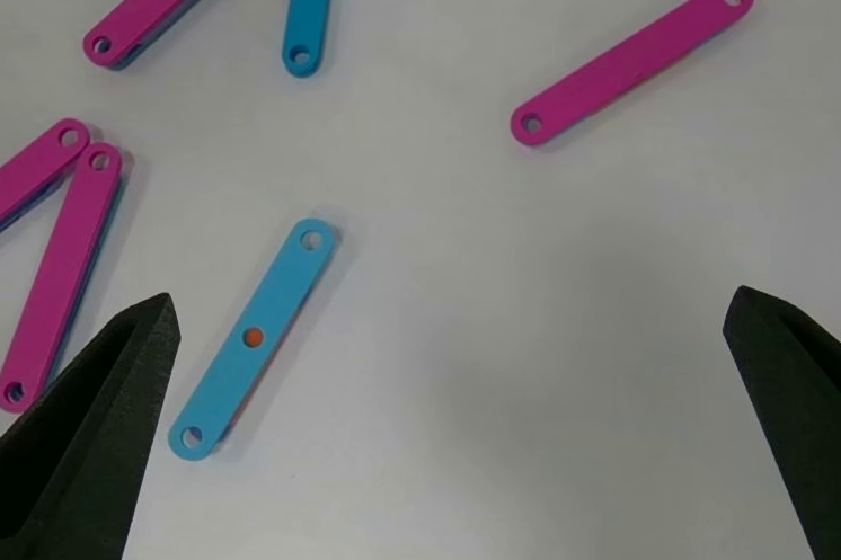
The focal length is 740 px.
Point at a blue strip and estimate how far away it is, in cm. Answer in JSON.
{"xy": [297, 266], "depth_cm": 32.4}
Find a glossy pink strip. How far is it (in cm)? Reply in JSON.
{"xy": [7, 189], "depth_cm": 33.8}
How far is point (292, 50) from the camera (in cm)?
34.7
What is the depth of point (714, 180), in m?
0.334
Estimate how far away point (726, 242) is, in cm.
32.8
